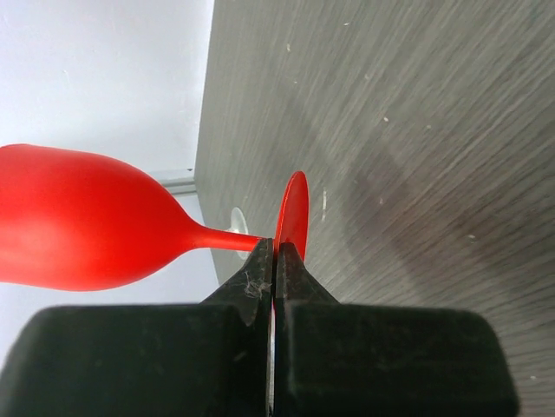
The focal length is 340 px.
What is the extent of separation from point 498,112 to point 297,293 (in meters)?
0.10

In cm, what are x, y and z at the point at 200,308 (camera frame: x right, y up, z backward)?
(-0.8, -1.0, -3.4)

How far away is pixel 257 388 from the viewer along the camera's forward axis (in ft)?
0.20

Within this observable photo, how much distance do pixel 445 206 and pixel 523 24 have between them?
0.07 m

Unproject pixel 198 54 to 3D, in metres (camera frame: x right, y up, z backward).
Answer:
(-0.118, 0.232, -0.502)

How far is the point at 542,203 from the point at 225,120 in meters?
0.38

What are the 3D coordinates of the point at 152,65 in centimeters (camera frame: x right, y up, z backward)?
(-18.5, 21.3, -49.7)

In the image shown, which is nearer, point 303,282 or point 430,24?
point 303,282

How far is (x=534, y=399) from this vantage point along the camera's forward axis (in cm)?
12.0

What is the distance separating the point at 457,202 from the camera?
0.458 ft

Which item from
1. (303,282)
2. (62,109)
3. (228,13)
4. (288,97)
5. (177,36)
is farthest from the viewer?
(62,109)

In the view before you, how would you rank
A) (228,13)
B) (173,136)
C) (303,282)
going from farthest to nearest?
(173,136) > (228,13) > (303,282)

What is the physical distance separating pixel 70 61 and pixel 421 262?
51.0 cm

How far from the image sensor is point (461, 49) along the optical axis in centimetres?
12.9

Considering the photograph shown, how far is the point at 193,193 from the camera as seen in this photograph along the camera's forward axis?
77.4cm

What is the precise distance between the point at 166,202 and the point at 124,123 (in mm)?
471

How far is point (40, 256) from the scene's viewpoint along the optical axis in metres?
0.16

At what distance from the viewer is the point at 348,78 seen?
7.69 inches

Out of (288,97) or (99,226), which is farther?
(288,97)

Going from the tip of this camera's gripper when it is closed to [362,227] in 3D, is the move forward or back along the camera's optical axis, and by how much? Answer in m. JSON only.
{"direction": "forward", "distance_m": 0.053}

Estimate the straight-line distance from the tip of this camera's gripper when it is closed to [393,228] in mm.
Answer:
69

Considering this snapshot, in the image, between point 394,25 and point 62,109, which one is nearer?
point 394,25

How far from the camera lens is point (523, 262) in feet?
0.39

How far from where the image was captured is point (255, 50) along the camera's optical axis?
31.8cm

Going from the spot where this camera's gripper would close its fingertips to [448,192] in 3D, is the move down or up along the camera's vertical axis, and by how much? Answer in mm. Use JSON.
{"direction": "up", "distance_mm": 24}

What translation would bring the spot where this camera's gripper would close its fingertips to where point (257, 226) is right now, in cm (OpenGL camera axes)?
(-2.1, -0.1, -23.0)

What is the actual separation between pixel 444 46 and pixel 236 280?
0.12m
